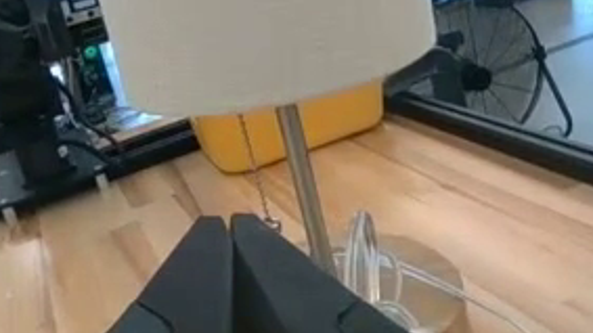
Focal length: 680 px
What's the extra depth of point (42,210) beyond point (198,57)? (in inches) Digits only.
16.4

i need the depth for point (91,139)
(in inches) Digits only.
30.8

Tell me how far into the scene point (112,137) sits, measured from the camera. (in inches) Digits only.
31.5

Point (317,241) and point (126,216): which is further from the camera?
point (126,216)

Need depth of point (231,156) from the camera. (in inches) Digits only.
26.8

